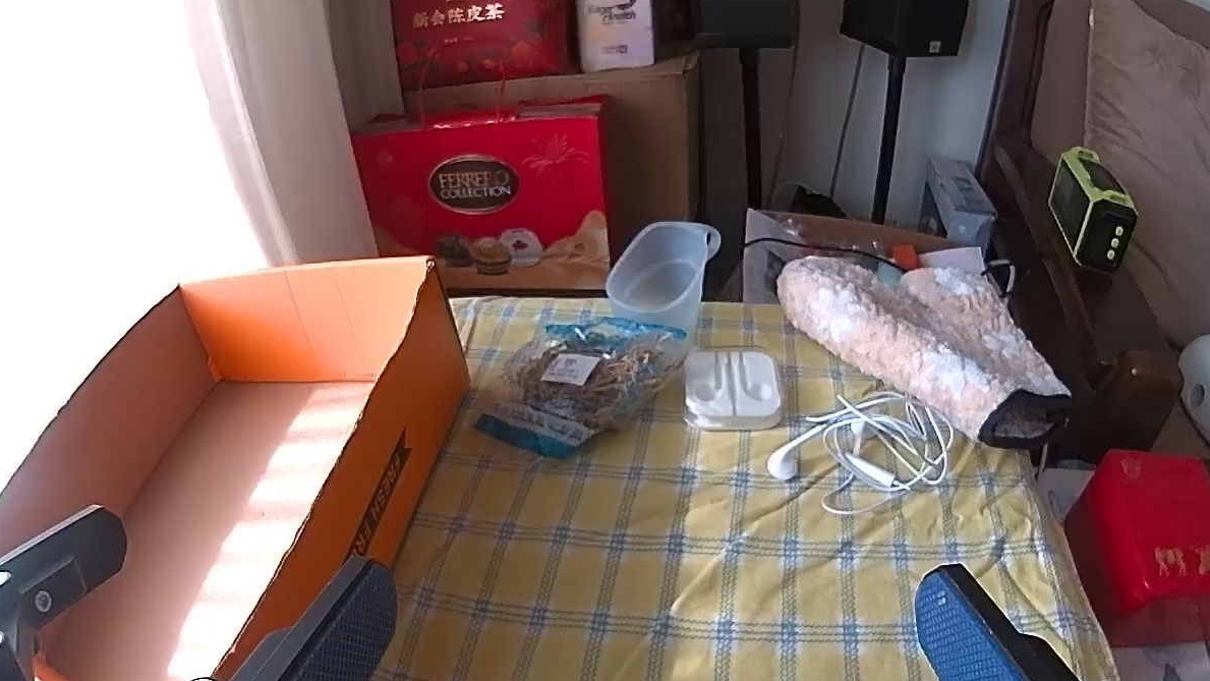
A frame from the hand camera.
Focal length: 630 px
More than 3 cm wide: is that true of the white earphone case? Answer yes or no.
Yes.
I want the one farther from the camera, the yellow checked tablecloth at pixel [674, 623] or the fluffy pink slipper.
Of the two, the yellow checked tablecloth and the fluffy pink slipper, the farther is the fluffy pink slipper.
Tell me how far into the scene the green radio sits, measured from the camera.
The estimated depth of the green radio from the camera is 49.7 cm.
